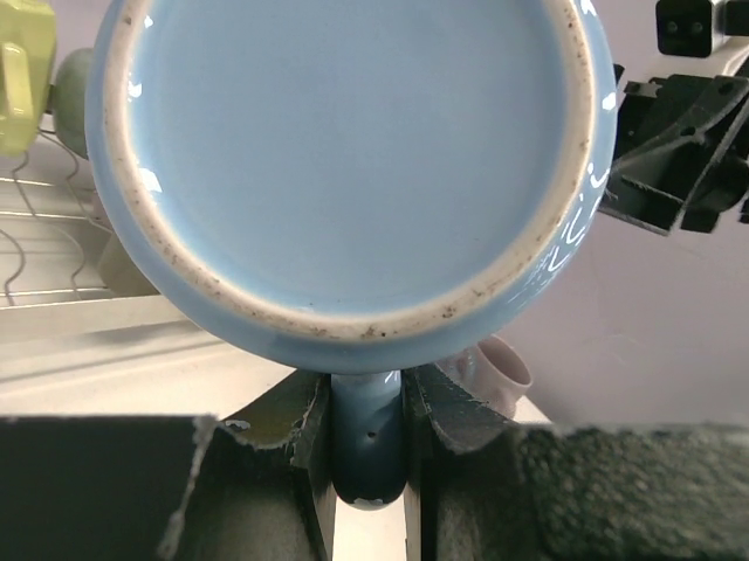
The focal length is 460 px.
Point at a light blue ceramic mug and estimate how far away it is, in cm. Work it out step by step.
Position in the image: (349, 181)
Edges: (98, 187), (604, 187)
Size in pixels = 604 - 98 = 506 px
Actual size ≈ 9.4 cm
Distance from the camera = focal length * actual size / size in pixels = 460 * 9.4 / 506 = 8.5 cm
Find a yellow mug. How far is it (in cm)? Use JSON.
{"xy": [27, 20], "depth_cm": 32.3}
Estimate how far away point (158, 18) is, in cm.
8.4
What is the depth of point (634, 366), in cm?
66.2
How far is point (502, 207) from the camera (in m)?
0.081
